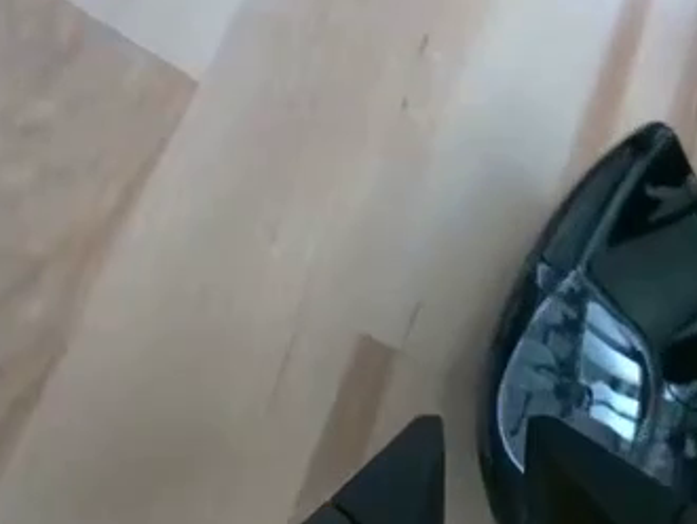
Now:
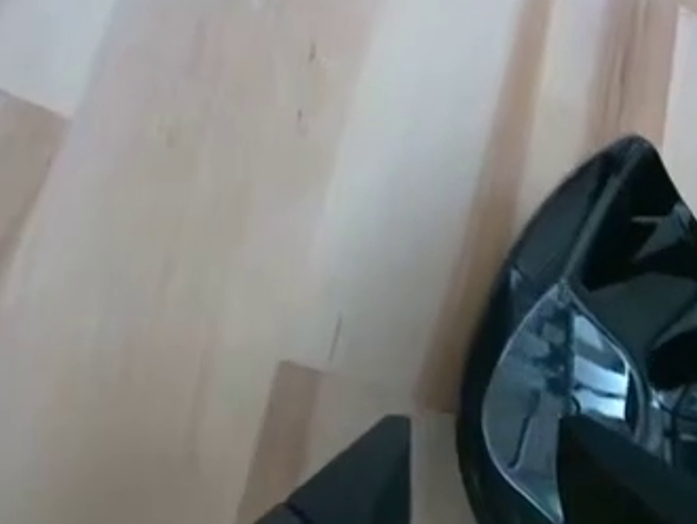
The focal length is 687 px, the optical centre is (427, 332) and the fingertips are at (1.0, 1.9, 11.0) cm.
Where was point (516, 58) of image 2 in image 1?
[607, 68]
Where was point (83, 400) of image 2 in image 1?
[182, 352]
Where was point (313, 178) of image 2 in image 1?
[410, 166]
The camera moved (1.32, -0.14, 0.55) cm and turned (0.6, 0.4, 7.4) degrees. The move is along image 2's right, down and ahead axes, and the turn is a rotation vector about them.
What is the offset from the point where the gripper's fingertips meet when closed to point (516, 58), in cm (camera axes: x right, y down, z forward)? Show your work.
Same point in image 1: (607, 68)
Lens distortion: small
Corrected for the turn = (607, 68) rotated by (-0.6, -0.4, -7.4) degrees = (566, 56)
Parallax in x = 566 - 516 = 50 px
Pixels from centre = 566 - 427 = 139 px
Depth = (focal length × move right - pixels from centre × move ahead) / parallax = (687 × 1.32 - 139 × 0.55) / 50 = (906.84 - 76.45) / 50 = 830.39 / 50 = 16.6 cm
Right of the camera = (x - centre x) × depth / focal length = (516 - 427) × 16.6 / 687 = 2.2 cm
Down from the camera = (y - centre y) × depth / focal length = (58 - 332) × 16.6 / 687 = -6.6 cm
Offset = (right, down, depth) - fingertips = (2.2, -6.6, 16.6) - (1.0, 1.9, 11.0) = (1.2, -8.5, 5.6) cm
If I closed now, would that point be between the fingertips? no
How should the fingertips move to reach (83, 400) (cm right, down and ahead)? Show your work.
Same point in image 1: (182, 352)
Lens distortion: small
Corrected for the turn = (182, 352) rotated by (-0.6, -0.4, -7.4) degrees = (182, 391)
Parallax in x = 182 - 83 = 99 px
Pixels from centre = 182 - 427 = -245 px
Depth = (focal length × move right - pixels from centre × move ahead) / parallax = (687 × 1.32 - (-245) × 0.55) / 99 = (906.84 - (-134.75)) / 99 = 1041.59 / 99 = 10.5 cm
Right of the camera = (x - centre x) × depth / focal length = (83 - 427) × 10.5 / 687 = -5.3 cm
Down from the camera = (y - centre y) × depth / focal length = (400 - 332) × 10.5 / 687 = 1.0 cm
Offset = (right, down, depth) - fingertips = (-5.3, 1.0, 10.5) - (1.0, 1.9, 11.0) = (-6.3, -0.9, -0.5) cm
If I closed now, would that point be between the fingertips? no
